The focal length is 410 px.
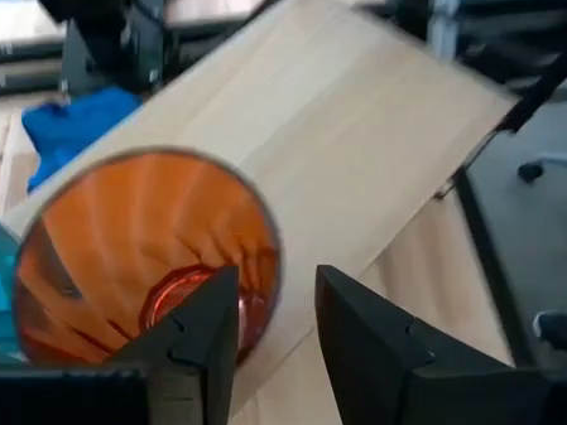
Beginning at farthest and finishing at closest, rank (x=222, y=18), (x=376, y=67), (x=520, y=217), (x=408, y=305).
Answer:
(x=520, y=217), (x=222, y=18), (x=408, y=305), (x=376, y=67)

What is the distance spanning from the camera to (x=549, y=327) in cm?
119.1

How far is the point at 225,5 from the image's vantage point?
1.696 ft

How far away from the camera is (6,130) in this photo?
45.9 centimetres

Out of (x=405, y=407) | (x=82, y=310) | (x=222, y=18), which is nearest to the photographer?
(x=405, y=407)

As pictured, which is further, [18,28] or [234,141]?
[18,28]

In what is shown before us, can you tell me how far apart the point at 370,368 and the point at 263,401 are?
30.3 centimetres

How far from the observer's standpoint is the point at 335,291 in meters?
0.09

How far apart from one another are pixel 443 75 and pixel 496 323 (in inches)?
8.74

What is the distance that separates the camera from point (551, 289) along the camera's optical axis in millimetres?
1279

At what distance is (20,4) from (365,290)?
66.9 cm

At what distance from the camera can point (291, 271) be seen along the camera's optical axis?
0.801 feet

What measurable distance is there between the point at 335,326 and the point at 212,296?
27 millimetres

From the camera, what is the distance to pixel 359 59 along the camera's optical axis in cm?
31.3

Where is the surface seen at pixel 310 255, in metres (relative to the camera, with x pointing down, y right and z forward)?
(0.026, 0.015, 0.248)

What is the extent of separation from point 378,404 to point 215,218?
85 millimetres

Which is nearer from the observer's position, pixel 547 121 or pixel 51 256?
pixel 51 256

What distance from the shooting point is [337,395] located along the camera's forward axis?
0.286ft

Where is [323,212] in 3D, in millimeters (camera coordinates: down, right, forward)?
(0, 25, 261)

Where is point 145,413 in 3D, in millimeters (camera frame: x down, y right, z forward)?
(17, -12, 34)

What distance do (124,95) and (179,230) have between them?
1.243 ft

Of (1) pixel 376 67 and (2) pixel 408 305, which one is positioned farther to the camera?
(2) pixel 408 305

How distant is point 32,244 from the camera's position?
0.13 m
